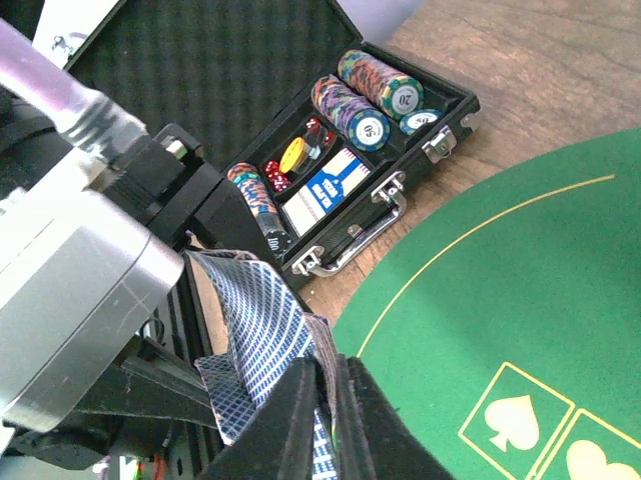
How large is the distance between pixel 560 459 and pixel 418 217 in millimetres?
197

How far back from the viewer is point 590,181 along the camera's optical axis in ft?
0.877

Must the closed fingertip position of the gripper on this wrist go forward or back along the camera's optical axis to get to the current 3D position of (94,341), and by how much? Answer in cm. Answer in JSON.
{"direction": "back", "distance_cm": 2.2}

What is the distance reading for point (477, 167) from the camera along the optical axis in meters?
0.330

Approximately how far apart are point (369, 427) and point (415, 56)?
464mm

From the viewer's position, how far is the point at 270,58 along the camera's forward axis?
463mm

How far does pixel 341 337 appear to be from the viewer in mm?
332

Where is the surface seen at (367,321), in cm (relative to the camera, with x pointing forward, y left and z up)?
(32.4, -4.0, -6.8)

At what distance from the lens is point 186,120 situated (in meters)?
0.475

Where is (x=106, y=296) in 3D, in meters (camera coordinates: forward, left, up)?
(0.073, 0.040, -0.011)

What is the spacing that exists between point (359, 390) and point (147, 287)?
0.046 meters

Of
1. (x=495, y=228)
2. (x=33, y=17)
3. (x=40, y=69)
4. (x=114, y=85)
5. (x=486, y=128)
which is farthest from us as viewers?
(x=114, y=85)

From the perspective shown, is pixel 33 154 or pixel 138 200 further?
pixel 33 154

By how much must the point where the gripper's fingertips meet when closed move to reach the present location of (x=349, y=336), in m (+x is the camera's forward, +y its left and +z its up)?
(0.232, -0.024, -0.047)

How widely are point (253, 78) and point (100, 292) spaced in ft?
1.473

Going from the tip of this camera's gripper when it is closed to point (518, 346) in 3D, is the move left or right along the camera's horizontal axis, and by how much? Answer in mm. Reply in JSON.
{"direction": "right", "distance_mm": 126}

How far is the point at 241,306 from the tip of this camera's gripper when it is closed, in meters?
0.049

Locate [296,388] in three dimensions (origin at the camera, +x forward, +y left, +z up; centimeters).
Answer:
(7.5, 0.4, -2.9)

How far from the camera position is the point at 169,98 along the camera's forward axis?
458 mm

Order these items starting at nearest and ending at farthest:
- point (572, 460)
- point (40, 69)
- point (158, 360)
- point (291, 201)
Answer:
1. point (40, 69)
2. point (158, 360)
3. point (572, 460)
4. point (291, 201)

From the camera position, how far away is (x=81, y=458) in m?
0.315

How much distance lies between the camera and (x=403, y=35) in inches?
18.78

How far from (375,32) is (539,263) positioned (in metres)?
0.401

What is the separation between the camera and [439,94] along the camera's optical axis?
0.352 meters

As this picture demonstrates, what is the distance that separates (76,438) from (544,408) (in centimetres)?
33.1

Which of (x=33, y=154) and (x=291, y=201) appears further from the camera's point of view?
(x=291, y=201)

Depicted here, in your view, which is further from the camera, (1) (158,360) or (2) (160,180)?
(1) (158,360)
